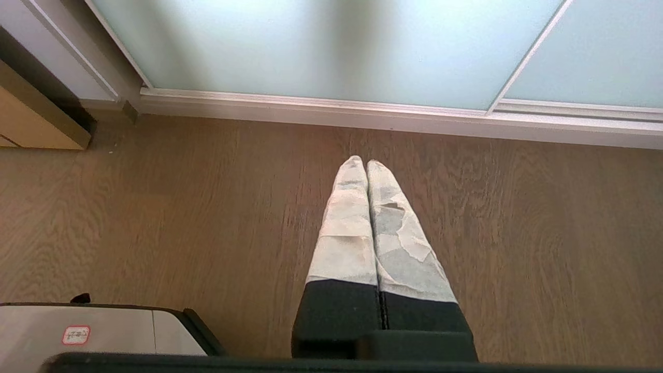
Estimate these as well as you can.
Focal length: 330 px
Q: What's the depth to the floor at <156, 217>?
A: 29.4 in.
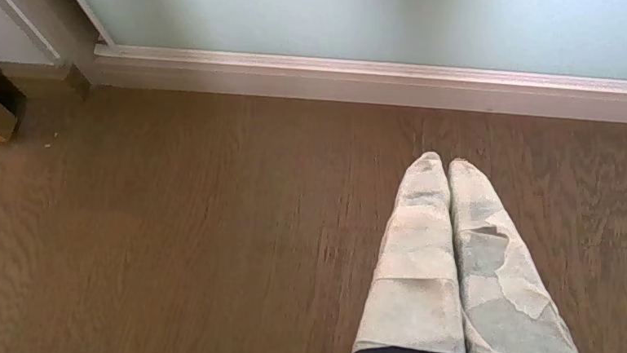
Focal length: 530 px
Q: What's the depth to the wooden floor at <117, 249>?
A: 31.6 in.
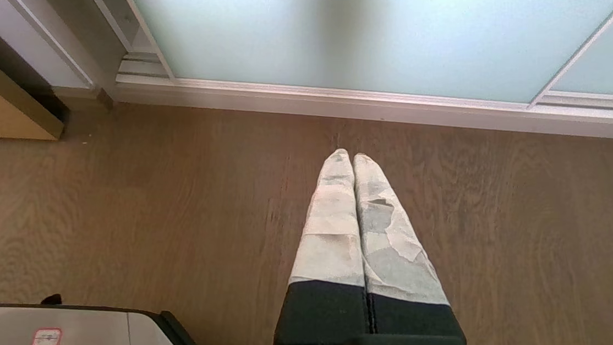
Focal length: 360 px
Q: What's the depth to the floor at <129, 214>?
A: 29.9 in.
